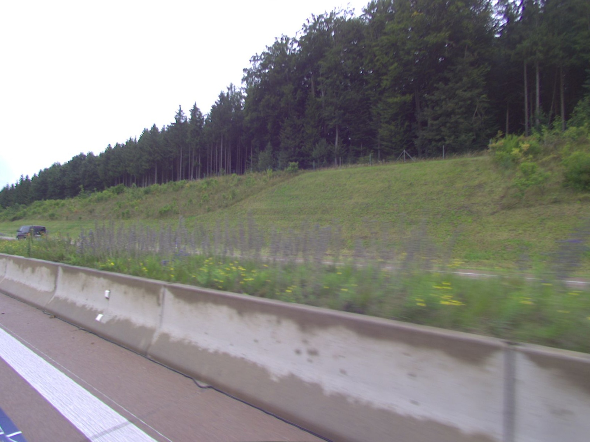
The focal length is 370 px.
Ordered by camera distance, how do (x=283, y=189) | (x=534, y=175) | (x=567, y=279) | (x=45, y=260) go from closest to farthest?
(x=567, y=279)
(x=45, y=260)
(x=534, y=175)
(x=283, y=189)

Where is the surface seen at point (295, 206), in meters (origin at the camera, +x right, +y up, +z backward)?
(0.08, 1.65, -43.20)

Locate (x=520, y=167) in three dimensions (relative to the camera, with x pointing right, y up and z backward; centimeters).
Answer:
(1802, 419, -3054)

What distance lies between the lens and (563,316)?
222 centimetres

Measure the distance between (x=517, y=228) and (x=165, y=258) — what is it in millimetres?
24789

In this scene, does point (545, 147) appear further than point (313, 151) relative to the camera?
No

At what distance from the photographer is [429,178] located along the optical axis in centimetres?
3874

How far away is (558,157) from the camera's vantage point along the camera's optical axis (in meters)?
33.6

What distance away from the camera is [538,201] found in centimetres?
2747

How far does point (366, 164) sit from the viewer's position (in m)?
57.5

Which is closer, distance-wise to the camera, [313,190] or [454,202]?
[454,202]

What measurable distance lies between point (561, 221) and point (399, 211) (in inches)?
464

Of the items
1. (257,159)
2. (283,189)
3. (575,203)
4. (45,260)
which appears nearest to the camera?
(45,260)

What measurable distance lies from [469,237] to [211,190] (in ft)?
165

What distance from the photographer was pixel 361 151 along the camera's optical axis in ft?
208

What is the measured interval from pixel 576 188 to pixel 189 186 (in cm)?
5992

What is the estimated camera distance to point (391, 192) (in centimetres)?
3820

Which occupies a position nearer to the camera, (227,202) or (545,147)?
(545,147)

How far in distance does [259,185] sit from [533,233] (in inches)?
1636

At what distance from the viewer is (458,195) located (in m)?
32.4

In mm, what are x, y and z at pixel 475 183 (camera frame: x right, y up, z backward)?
(16146, 3249, -33900)

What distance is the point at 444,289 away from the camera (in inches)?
106

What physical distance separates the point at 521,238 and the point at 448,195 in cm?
1028
